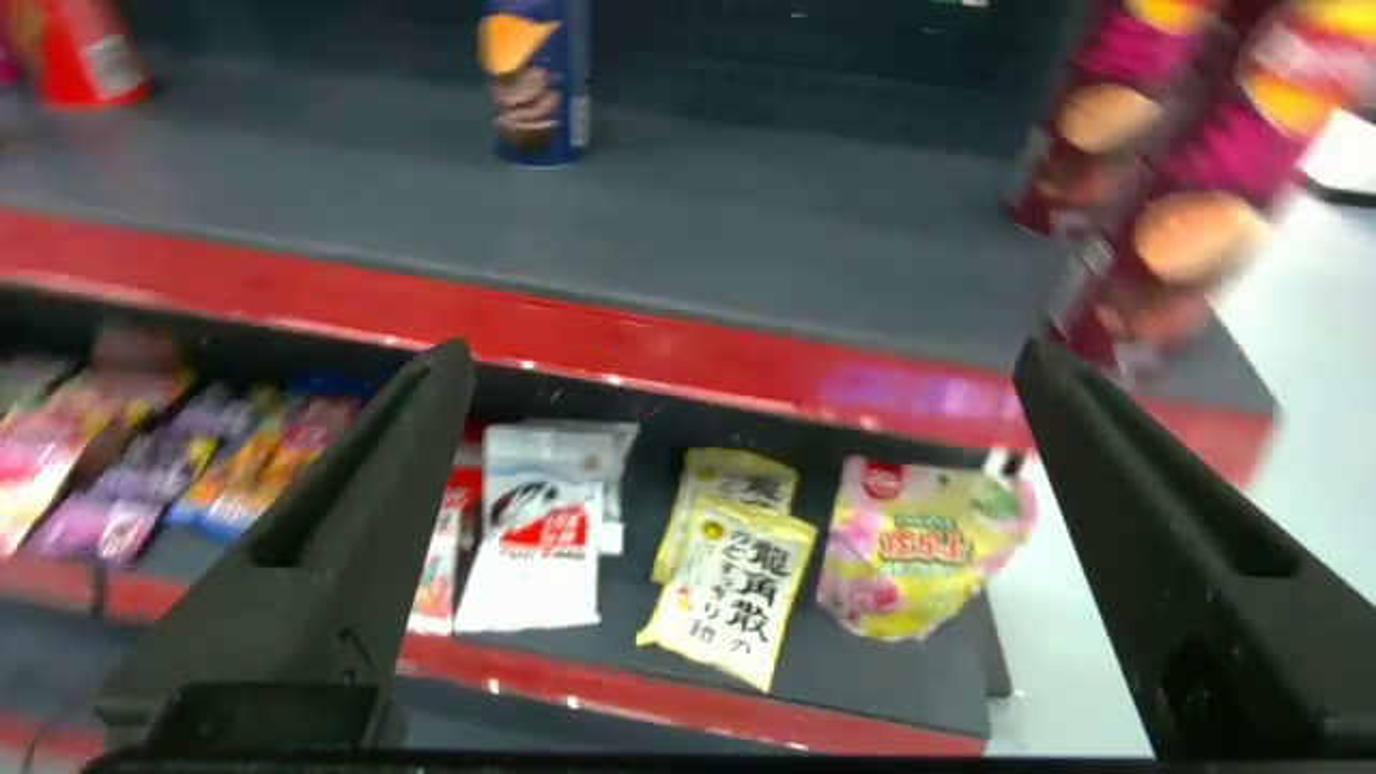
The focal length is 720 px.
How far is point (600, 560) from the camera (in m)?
0.76
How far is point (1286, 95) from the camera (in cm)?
27.1
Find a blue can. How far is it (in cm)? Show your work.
Pixel: (534, 76)
Edge pixels: (491, 83), (588, 81)
Apparent size = √((588 − 491)² + (83 − 81)²) = 97 px
Real size ≈ 6.5 cm
Distance = focal length × real size / apparent size = 720 × 6.5 / 97 = 48.2 cm
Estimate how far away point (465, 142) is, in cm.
54.2
